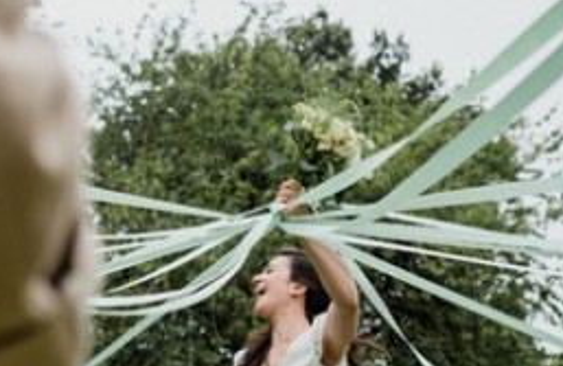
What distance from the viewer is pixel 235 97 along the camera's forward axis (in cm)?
2917

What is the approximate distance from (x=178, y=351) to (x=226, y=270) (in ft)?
72.8

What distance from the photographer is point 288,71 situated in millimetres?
30029

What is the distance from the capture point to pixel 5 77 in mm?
1277

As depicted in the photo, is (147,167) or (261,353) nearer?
(261,353)

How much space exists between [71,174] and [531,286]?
95.6ft

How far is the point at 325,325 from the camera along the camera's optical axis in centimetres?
601

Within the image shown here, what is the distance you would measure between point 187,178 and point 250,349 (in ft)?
71.9

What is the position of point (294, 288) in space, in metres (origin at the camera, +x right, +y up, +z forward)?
(0.05, -0.44, 6.46)

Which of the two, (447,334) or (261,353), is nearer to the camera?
(261,353)

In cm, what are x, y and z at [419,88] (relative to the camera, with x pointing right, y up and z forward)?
(344, 235, 3905)

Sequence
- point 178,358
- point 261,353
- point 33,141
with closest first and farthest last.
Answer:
point 33,141 < point 261,353 < point 178,358

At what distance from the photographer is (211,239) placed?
191 inches

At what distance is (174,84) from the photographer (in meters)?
29.9

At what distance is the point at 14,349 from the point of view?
142 centimetres

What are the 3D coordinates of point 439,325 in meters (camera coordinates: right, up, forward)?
(3.06, -2.76, 30.12)

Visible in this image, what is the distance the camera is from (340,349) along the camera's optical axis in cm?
597

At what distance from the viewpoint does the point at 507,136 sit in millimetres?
31005

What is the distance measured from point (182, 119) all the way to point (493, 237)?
2624 cm

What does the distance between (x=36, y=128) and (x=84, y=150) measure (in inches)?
9.2

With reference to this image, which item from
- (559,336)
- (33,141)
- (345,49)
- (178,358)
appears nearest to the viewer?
(33,141)

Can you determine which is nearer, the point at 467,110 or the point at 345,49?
the point at 467,110

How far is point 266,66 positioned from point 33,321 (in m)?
28.8
